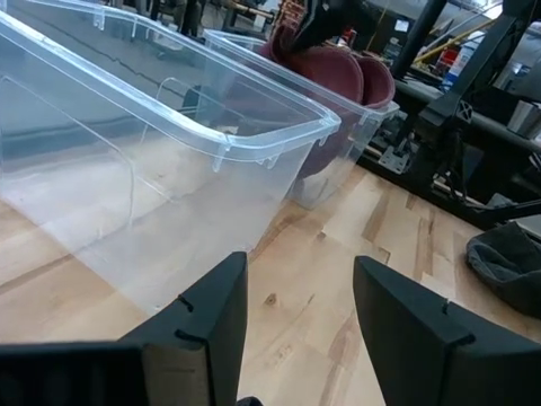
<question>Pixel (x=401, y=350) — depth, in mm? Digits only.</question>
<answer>77</answer>
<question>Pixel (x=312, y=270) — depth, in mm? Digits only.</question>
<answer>362</answer>
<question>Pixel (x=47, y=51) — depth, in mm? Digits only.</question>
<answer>194</answer>
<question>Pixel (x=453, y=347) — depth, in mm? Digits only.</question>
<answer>60</answer>
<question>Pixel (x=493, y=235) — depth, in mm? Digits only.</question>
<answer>574</answer>
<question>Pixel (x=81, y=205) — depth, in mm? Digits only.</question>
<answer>256</answer>
